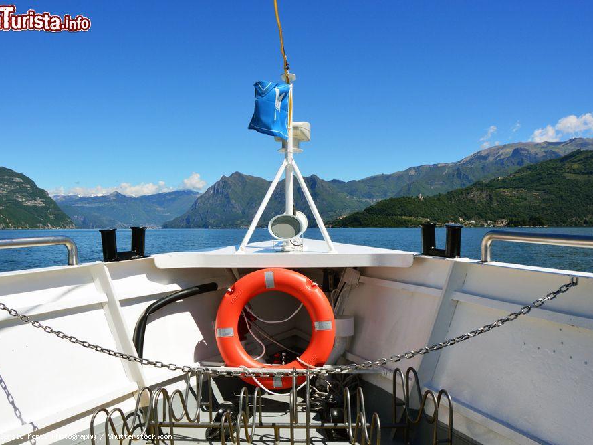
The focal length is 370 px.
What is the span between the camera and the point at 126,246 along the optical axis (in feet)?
121

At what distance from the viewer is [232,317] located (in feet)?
8.97

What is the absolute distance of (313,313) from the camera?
9.00 ft

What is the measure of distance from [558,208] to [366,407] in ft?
280

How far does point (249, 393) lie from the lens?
3.02 m

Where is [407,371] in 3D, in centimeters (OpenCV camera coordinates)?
(68, 91, 226)

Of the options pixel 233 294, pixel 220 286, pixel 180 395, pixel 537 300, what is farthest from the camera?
pixel 220 286

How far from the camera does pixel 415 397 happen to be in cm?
243

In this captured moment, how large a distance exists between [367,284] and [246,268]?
1195 mm

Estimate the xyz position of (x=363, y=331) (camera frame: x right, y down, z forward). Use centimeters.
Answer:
(58, 95, 320)

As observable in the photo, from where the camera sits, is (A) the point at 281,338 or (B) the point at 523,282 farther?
(A) the point at 281,338

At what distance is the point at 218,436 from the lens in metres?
2.30

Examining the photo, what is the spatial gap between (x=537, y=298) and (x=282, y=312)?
98.3 inches

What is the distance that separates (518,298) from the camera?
2.08 m

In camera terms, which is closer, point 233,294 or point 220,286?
point 233,294

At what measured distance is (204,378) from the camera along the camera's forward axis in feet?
9.43

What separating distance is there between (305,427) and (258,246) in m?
2.21

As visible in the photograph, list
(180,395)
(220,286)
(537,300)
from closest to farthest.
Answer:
(537,300) → (180,395) → (220,286)

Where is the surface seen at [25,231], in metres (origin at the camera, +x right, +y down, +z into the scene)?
(-59.17, 1.91, 78.09)

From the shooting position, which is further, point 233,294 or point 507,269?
point 233,294

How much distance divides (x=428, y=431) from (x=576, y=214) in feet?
273

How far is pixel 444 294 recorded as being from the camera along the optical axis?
2.47 meters

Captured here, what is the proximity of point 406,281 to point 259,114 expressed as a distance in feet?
6.36
